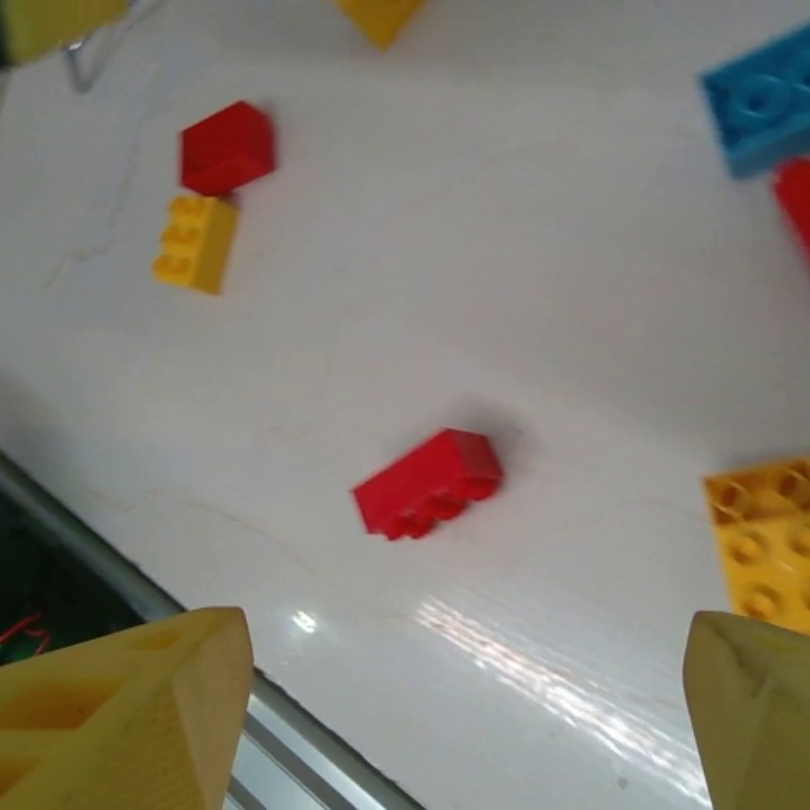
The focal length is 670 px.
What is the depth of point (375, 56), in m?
0.32
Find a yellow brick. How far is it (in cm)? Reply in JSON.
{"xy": [783, 540], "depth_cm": 18.7}
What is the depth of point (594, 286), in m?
0.25
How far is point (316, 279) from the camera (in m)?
0.32
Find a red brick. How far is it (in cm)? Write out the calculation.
Location: (426, 483)
Endpoints: (364, 523), (492, 447)
Size in pixels = √((492 − 364)² + (523 − 447)²) = 149 px
True size ≈ 5.6 cm
Depth = focal length × true size / size in pixels = 670 × 5.6 / 149 = 25.2 cm
